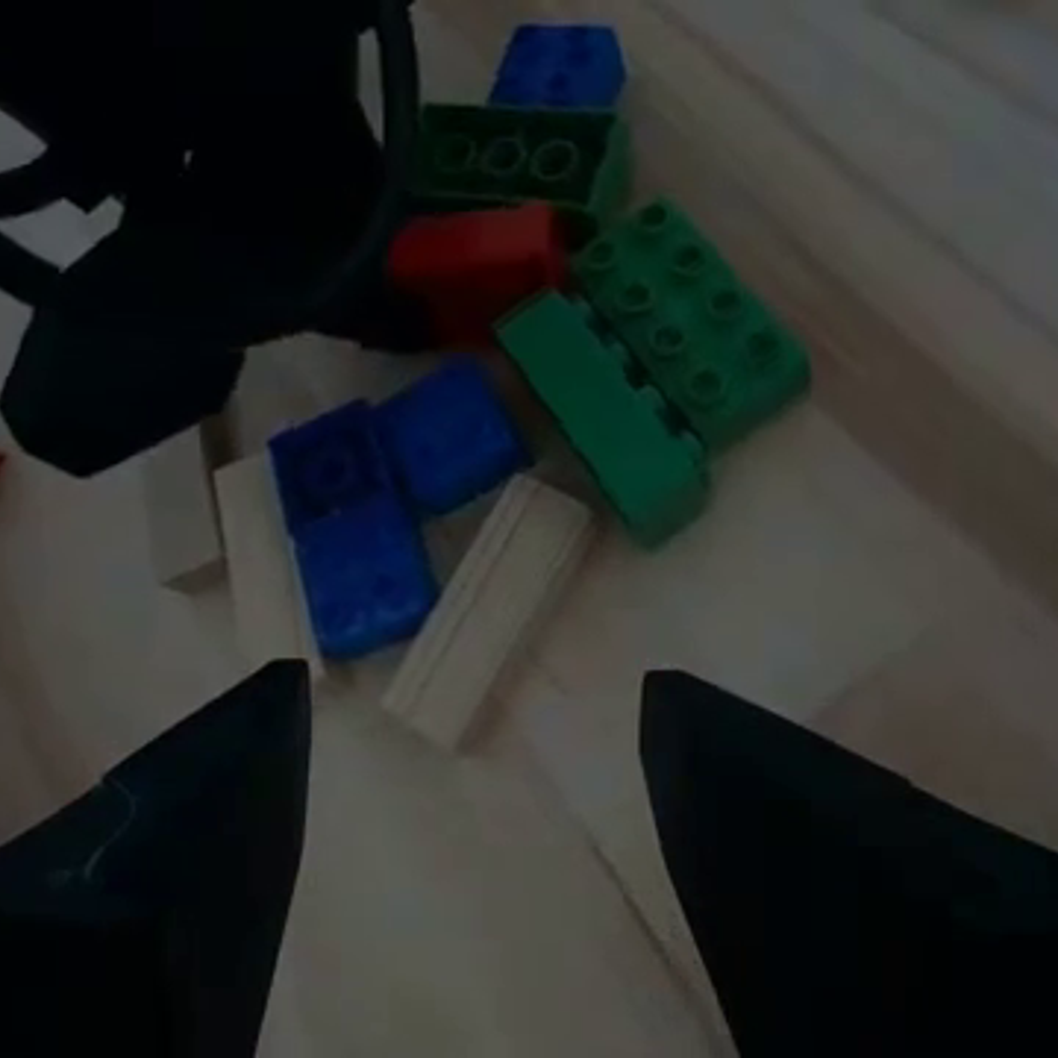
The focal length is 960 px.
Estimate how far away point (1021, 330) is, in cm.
23.2
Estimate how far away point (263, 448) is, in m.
0.306
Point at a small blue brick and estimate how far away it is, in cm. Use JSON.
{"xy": [559, 72], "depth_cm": 27.9}
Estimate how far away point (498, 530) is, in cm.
25.2
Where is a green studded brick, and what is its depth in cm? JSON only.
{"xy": [724, 362], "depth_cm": 23.6}
